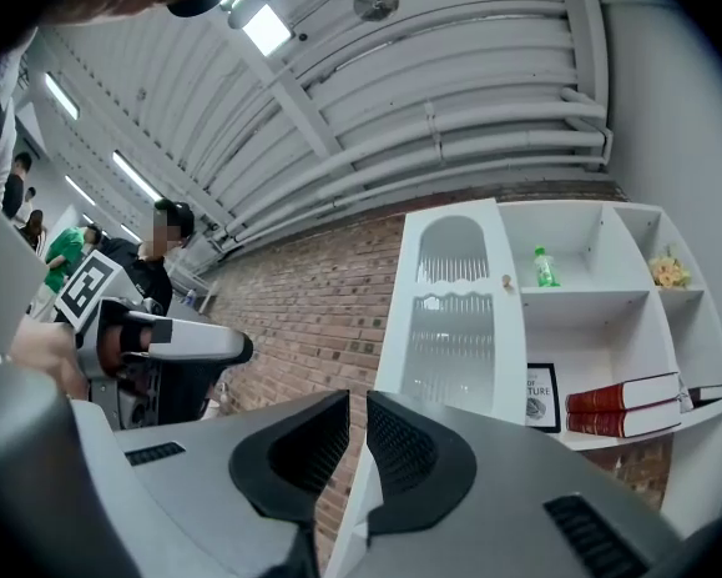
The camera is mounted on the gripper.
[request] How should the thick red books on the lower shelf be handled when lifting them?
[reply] Support them firmly from underneath or grip them securely across the covers, since thick books can be heavy.
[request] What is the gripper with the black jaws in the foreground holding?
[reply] Nothing, it is empty.
[request] For this image, determine the depth of the door seen at 453,327. Answer in mm.
[reply] 377 mm
[request] Which sits further from the lens, point 387,267 or point 258,303?
[reply] Point 258,303
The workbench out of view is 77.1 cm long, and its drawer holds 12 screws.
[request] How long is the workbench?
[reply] The workbench is 77.1 cm long.
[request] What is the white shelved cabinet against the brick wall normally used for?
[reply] It is normally used for storing and displaying items.
